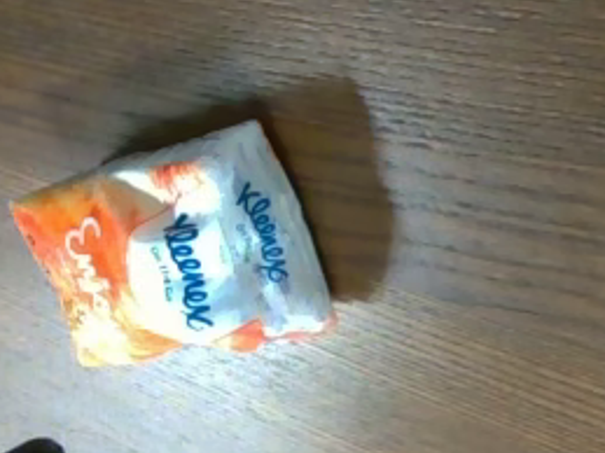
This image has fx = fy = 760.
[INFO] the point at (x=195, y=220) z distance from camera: 17 centimetres
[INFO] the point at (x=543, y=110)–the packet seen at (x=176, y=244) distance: 9 centimetres
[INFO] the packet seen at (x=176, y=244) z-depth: 18 centimetres
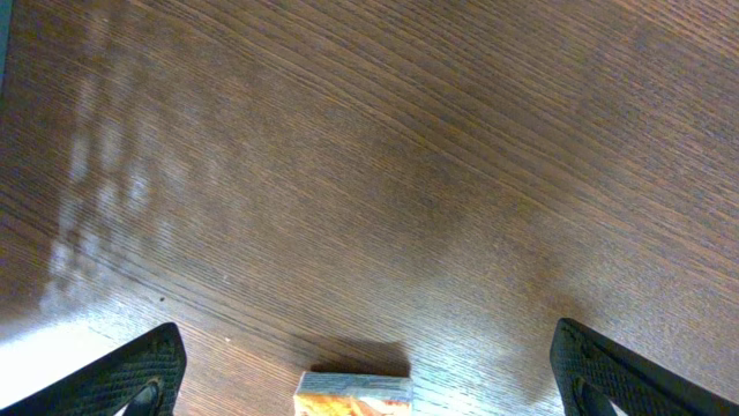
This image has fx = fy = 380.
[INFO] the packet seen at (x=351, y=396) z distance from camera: 23 centimetres
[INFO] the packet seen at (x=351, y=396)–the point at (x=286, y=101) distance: 18 centimetres
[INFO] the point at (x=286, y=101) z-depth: 21 centimetres
